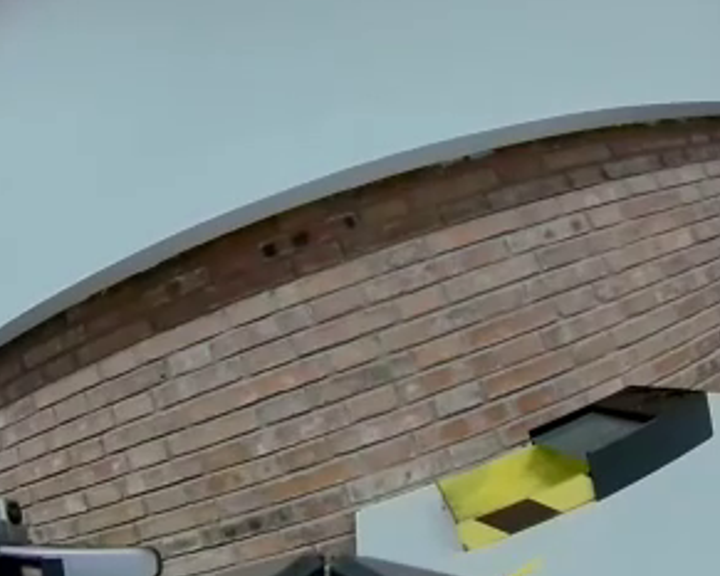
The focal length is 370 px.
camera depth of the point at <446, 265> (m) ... 0.860
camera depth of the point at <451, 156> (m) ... 0.862
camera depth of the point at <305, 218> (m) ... 0.875
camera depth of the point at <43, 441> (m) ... 0.731
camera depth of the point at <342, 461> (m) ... 0.752
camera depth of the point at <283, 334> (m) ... 0.813
